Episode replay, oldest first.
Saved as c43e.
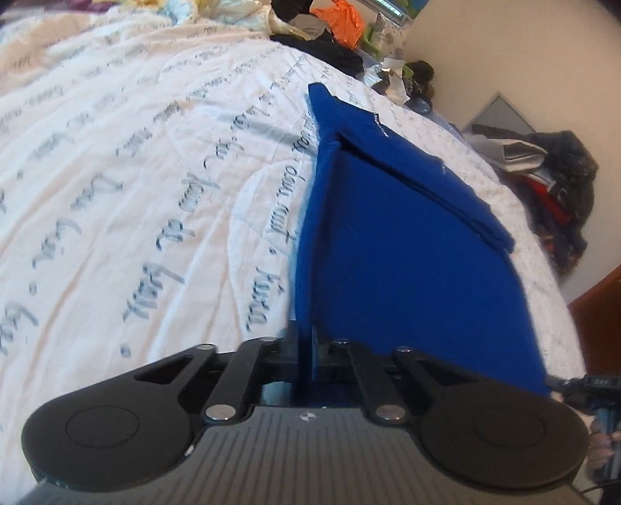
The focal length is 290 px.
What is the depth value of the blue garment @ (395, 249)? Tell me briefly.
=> 26 cm, roughly.
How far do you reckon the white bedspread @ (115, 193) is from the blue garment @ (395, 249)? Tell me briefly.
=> roughly 23 cm
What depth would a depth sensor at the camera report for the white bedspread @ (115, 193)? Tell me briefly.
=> Roughly 15 cm.
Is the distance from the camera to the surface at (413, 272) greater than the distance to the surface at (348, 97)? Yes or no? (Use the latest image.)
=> No.
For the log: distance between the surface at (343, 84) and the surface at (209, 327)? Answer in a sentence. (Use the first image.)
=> I get 60 cm.
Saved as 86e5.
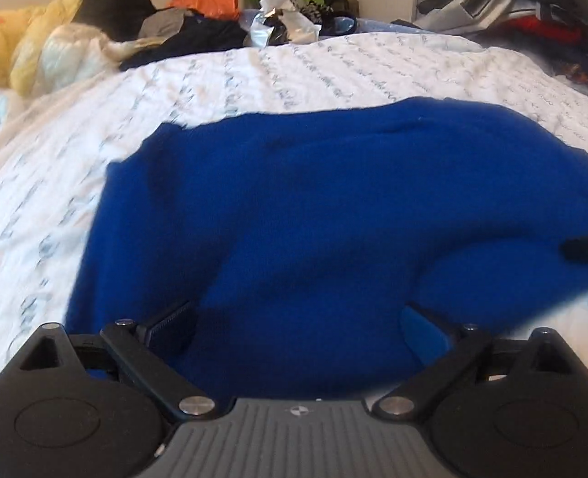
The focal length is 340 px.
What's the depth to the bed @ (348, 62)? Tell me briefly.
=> Maybe 50 cm.
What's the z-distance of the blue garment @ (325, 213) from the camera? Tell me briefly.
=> Depth: 19 cm.
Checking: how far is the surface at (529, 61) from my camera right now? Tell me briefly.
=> Roughly 63 cm from the viewpoint.
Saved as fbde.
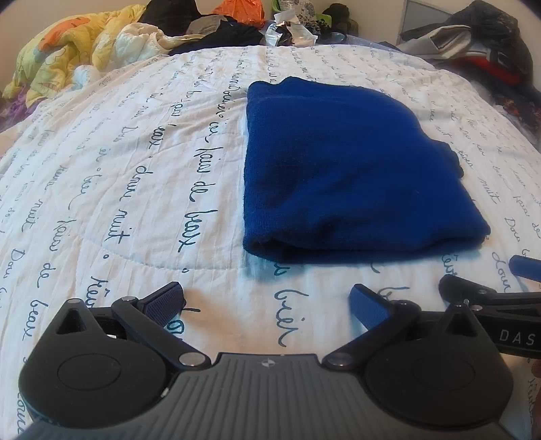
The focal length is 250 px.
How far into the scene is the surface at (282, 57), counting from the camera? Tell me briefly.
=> Estimated at 48 cm.
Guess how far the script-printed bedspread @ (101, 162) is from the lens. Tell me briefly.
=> Looks like 23 cm.
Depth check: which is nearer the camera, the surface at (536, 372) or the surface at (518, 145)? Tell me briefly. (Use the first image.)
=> The surface at (536, 372), by the look of it.
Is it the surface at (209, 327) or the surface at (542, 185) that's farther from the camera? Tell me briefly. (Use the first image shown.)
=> Farther: the surface at (542, 185)
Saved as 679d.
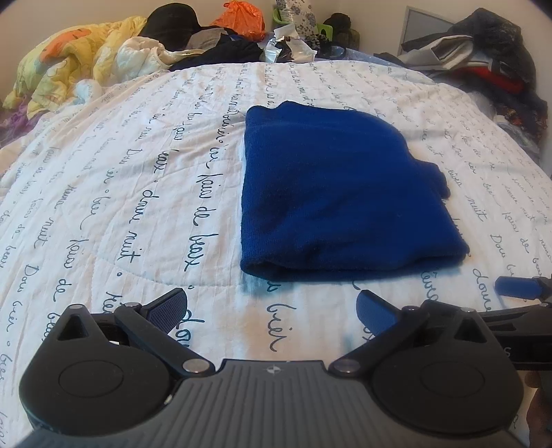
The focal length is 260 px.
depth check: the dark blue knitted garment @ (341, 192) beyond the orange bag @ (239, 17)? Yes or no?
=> No.
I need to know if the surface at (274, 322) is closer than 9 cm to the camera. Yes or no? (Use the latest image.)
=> No.
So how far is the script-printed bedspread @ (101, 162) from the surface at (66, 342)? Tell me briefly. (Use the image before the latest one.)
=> About 24 cm, straight-line.
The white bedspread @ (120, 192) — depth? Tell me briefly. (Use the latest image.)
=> Roughly 25 cm from the viewpoint.
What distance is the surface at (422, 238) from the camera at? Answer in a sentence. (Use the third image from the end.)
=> Its depth is about 17 cm.
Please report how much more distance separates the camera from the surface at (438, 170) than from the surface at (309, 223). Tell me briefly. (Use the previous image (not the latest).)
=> Roughly 3 cm.
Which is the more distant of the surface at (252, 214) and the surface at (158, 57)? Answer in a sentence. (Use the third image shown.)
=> The surface at (158, 57) is farther.
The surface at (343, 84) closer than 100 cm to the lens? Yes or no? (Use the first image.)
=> Yes.
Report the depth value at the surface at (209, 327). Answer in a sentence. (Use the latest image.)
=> It's about 16 cm away.
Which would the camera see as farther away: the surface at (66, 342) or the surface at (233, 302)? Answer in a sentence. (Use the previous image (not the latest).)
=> The surface at (233, 302), it's more distant.
